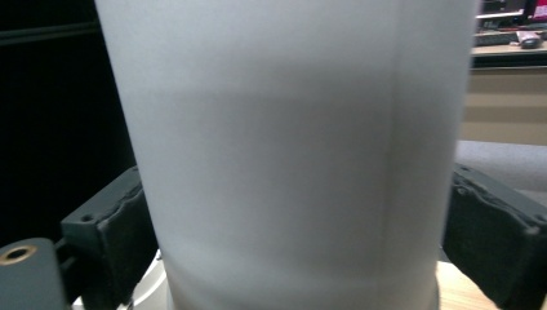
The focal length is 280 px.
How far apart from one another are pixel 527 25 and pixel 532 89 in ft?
1.452

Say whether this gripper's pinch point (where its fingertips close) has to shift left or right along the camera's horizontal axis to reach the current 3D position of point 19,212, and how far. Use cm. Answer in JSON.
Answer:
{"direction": "left", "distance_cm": 89.8}

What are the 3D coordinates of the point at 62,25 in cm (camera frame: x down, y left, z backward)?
(-47.7, 77.2, -102.4)

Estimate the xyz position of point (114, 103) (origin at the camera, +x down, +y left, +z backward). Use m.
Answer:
(-0.228, 0.709, -1.250)

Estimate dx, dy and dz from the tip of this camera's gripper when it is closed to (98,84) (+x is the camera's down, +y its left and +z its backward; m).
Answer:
(-0.303, 0.742, -1.064)

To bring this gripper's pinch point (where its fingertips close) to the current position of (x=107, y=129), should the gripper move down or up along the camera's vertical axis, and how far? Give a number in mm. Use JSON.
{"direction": "up", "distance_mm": 118}

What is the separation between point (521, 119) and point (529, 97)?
0.330ft

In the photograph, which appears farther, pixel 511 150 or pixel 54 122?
pixel 511 150

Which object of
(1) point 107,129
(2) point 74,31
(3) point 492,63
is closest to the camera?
(3) point 492,63

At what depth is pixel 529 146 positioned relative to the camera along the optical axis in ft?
4.218

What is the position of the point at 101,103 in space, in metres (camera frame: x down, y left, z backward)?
(-0.219, 0.737, -1.200)

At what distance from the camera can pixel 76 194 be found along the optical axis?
115.5cm

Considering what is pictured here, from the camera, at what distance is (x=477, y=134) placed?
4.421ft

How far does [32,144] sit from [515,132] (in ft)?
6.557

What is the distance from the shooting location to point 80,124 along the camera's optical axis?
1.135 meters

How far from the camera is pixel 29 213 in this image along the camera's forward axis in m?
1.006

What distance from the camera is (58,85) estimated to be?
103.8 centimetres

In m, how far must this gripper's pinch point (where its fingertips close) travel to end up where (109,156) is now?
1.371

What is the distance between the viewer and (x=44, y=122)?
1.014 meters

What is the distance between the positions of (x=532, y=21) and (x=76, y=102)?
2.131 metres

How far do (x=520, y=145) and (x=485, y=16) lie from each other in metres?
0.678

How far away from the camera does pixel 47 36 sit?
3.173ft

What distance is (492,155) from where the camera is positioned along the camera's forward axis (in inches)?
52.30

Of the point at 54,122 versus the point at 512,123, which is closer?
the point at 54,122

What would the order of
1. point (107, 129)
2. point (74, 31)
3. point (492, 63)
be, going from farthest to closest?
point (107, 129) > point (74, 31) > point (492, 63)

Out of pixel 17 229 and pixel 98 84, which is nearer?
pixel 17 229

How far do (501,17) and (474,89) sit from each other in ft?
1.592
